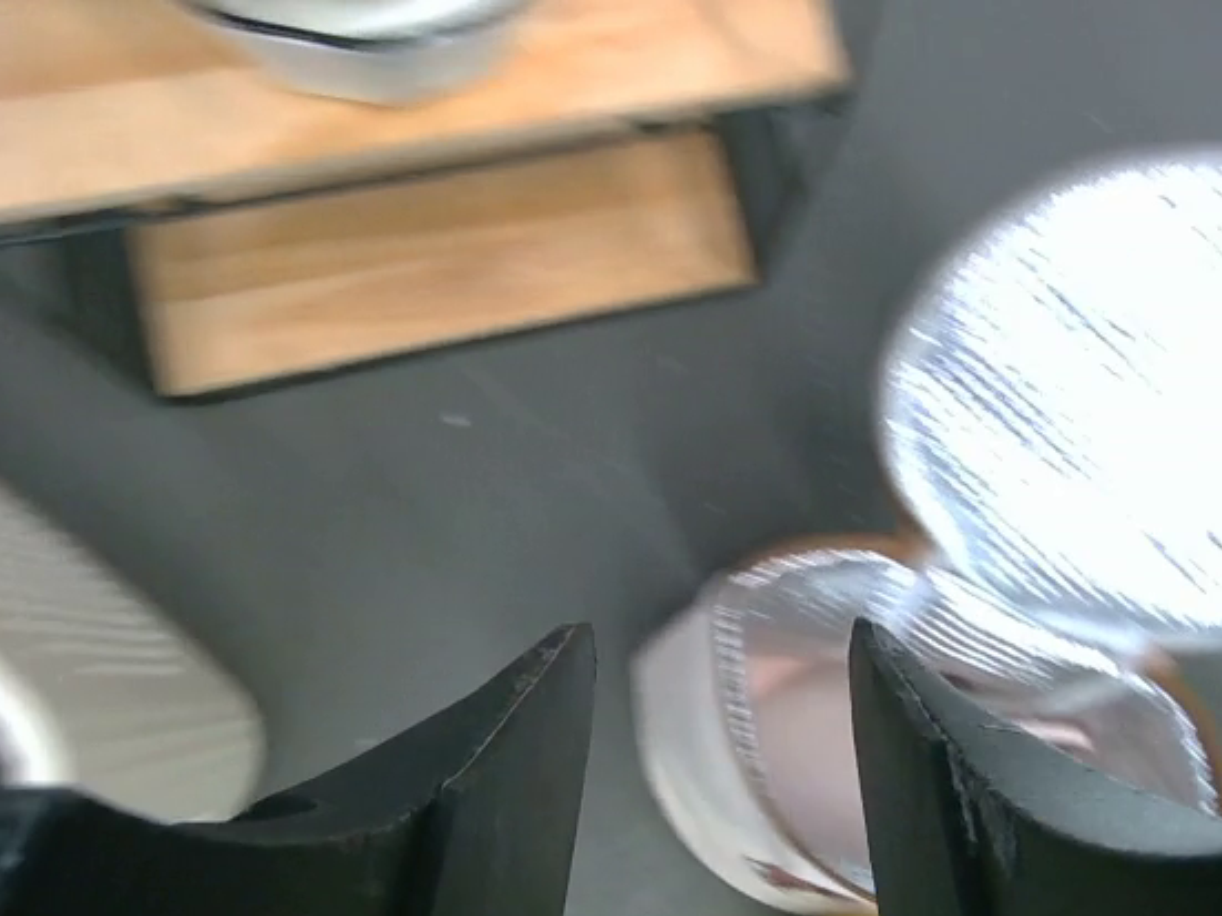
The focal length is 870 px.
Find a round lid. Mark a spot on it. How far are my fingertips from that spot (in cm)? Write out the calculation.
Where the fingertips would meet: at (717, 645), depth ~ 14.9 cm
Round lid: at (1107, 455), depth ~ 28.7 cm
Ahead = object depth - fingertip depth = 28.7 - 14.9 = 13.8 cm
Right of the fingertips ~ 13.1 cm
Down from the fingertips ~ -4.5 cm
Total distance = sqrt(ahead**2 + right**2 + down**2) = sqrt(13.8**2 + 13.1**2 + (-4.5)**2) = 19.6 cm
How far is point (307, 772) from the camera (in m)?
0.399
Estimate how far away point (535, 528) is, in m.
0.431
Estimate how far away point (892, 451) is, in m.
0.296
